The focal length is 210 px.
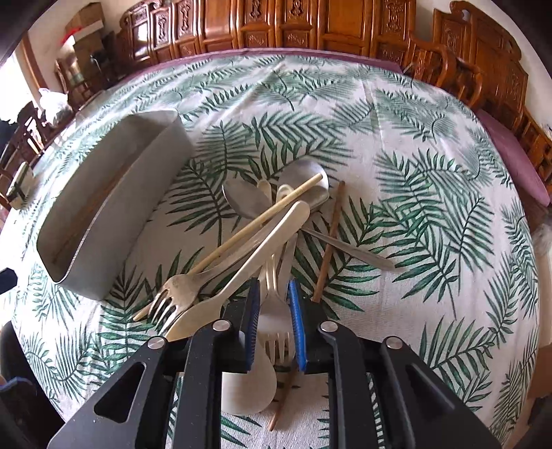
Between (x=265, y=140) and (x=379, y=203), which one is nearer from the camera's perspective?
(x=379, y=203)

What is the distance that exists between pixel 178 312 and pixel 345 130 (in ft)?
0.82

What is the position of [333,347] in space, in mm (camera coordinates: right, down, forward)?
(22, 43, 70)

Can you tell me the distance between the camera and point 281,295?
0.443 feet

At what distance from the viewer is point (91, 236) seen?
11.8cm

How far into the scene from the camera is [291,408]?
104 mm

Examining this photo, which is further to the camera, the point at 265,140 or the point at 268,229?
the point at 265,140

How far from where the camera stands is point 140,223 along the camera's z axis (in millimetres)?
171

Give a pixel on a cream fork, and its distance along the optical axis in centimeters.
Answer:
(274, 311), 12.8 centimeters

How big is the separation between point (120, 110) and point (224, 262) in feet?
1.64

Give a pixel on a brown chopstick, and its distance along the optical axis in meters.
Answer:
[325,264], 0.150 meters

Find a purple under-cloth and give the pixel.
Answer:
(511, 155)

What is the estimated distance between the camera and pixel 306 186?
6.26 inches

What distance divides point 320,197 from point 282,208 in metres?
0.03

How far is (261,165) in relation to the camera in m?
0.20

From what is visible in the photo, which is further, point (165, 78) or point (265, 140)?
point (165, 78)

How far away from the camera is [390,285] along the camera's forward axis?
0.14 meters

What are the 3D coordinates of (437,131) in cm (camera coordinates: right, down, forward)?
(25.4, -15.9, 23.0)

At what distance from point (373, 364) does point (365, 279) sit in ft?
0.27

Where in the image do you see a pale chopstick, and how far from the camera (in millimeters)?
[255, 225], 156 millimeters

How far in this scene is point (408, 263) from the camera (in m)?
0.14
